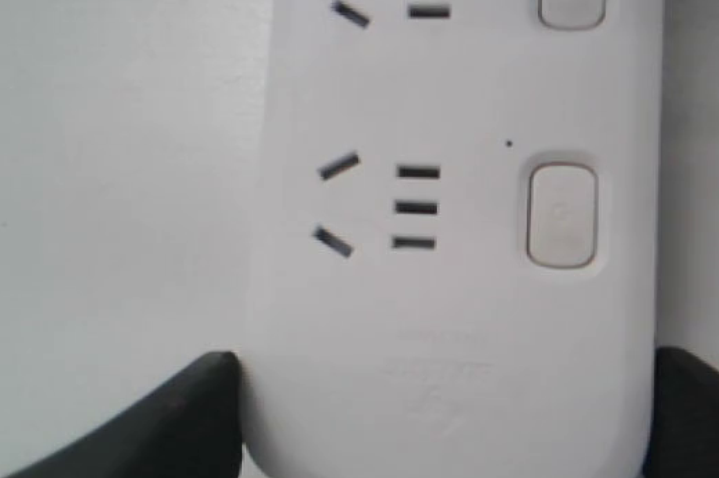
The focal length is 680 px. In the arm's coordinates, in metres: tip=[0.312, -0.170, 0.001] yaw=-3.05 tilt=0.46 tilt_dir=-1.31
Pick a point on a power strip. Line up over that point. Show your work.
Power strip: at (448, 352)
Going straight down, the gripper lands at: (447, 427)
Gap right in the picture ≈ 0.001 m
Gap up in the picture ≈ 0.014 m
Picture right, in the arm's axes = (cos(yaw), sin(yaw)) = (cos(-3.05), sin(-3.05)) = (-0.996, -0.091)
Picture up, in the arm's axes = (-sin(yaw), cos(yaw)) = (0.091, -0.996)
Move = gap right × picture right + gap up × picture up = 0.001 × (-0.996, -0.091) + 0.014 × (0.091, -0.996) = (0.000, -0.014) m
Target = tip + move = (0.312, -0.170) + (0.000, -0.014) = (0.312, -0.184) m
Length of the move = √(0.000² + (-0.014)²) = 0.014 m
Lined up before moving (within 0.02 m)? 0.014 < 0.02, so yes
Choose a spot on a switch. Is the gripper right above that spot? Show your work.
Switch: at (562, 187)
Going straight down, the gripper lands at: (447, 427)
Gap right in the picture ≈ 0.020 m
Gap up in the picture ≈ 0.041 m
Picture right, in the arm's axes = (cos(yaw), sin(yaw)) = (cos(-3.05), sin(-3.05)) = (-0.996, -0.091)
Picture up, in the arm's axes = (-sin(yaw), cos(yaw)) = (0.091, -0.996)
Move = gap right × picture right + gap up × picture up = 0.020 × (-0.996, -0.091) + 0.041 × (0.091, -0.996) = (-0.016, -0.043) m
Target = tip + move = (0.312, -0.170) + (-0.016, -0.043) = (0.296, -0.213) m
Length of the move = √((-0.016)² + (-0.043)²) = 0.046 m
Lined up (within 0.02 m)? 0.046 ≥ 0.02, so no
